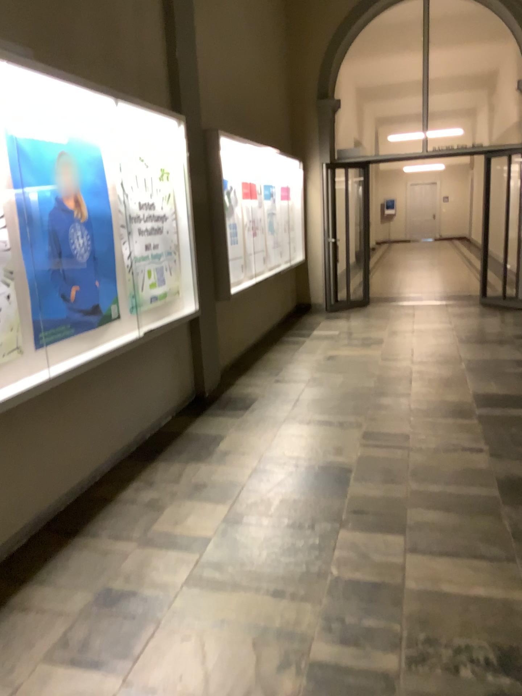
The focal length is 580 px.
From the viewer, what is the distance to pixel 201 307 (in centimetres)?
467

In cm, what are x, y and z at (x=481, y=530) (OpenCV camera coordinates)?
(102, 87, 264)

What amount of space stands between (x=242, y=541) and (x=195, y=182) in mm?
2967

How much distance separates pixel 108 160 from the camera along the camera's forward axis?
3.42 metres

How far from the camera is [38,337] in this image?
2811 mm

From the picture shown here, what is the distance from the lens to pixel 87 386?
3.27 metres

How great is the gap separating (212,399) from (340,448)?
4.83 feet

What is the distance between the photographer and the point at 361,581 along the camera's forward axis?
2.33 meters

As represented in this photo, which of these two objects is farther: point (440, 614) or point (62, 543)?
point (62, 543)

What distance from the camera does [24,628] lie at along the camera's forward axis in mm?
2154

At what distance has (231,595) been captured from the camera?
2.28 metres

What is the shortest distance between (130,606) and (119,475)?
48.3 inches

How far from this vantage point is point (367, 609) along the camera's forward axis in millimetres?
2172

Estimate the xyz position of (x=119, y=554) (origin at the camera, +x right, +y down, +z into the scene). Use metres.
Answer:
(-0.63, 0.97, 2.60)

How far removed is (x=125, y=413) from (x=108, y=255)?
1.03 meters

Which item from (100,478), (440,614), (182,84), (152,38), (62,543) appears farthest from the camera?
(182,84)

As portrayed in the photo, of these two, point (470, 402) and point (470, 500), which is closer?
point (470, 500)

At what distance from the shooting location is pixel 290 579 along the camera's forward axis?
2.37 meters

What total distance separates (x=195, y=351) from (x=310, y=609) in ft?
9.10

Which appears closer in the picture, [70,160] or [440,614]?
[440,614]

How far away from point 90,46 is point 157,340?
1.90 metres

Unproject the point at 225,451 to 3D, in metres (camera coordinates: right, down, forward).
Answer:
(-0.22, 0.71, 3.68)

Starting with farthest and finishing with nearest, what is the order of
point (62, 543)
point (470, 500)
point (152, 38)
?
point (152, 38) → point (470, 500) → point (62, 543)
